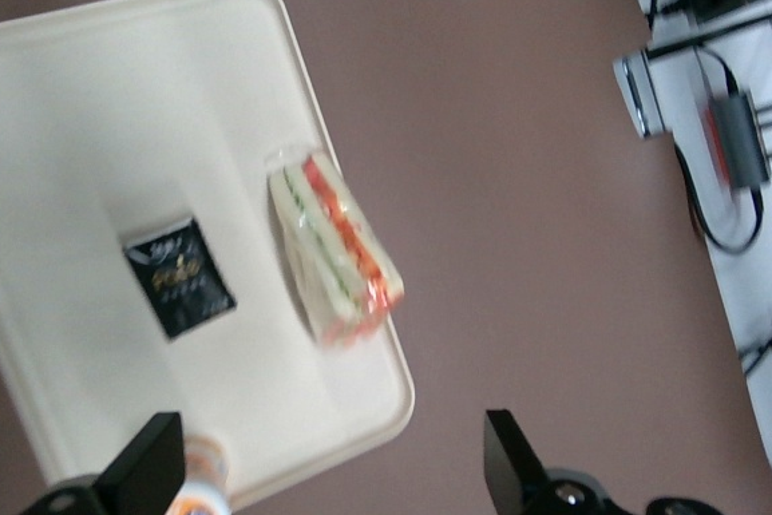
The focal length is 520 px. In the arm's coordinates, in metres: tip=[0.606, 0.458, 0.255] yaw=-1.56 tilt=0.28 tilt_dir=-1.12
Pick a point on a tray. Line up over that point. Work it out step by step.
Tray: pixel (72, 118)
Going straight down, the gripper lands at: (279, 305)
Gap right in the picture ≈ -0.144 m
Gap up in the picture ≈ 0.140 m
Picture right, in the arm's axes = (cos(yaw), sin(yaw)) = (cos(-1.56), sin(-1.56)) = (0.011, -1.000)
Picture up, in the arm's axes = (-sin(yaw), cos(yaw)) = (1.000, 0.011)
Move = gap right × picture right + gap up × picture up = -0.144 × (0.011, -1.000) + 0.140 × (1.000, 0.011) = (0.138, 0.146) m
Goal = tip + move = (0.606, 0.458) + (0.138, 0.146) = (0.744, 0.604) m
Distance to move = √(0.138² + 0.146²) = 0.201 m
Already lined up (within 0.02 m)? 0.201 ≥ 0.02, so no
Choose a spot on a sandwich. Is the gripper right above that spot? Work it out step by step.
Sandwich: pixel (335, 249)
Going straight down, the gripper lands at: (279, 305)
Gap right in the picture ≈ 0.038 m
Gap up in the picture ≈ 0.043 m
Picture right, in the arm's axes = (cos(yaw), sin(yaw)) = (cos(-1.56), sin(-1.56)) = (0.011, -1.000)
Picture up, in the arm's axes = (-sin(yaw), cos(yaw)) = (1.000, 0.011)
Move = gap right × picture right + gap up × picture up = 0.038 × (0.011, -1.000) + 0.043 × (1.000, 0.011) = (0.043, -0.038) m
Goal = tip + move = (0.606, 0.458) + (0.043, -0.038) = (0.649, 0.420) m
Distance to move = √(0.043² + (-0.038)²) = 0.057 m
Lined up (within 0.02 m)? 0.057 ≥ 0.02, so no
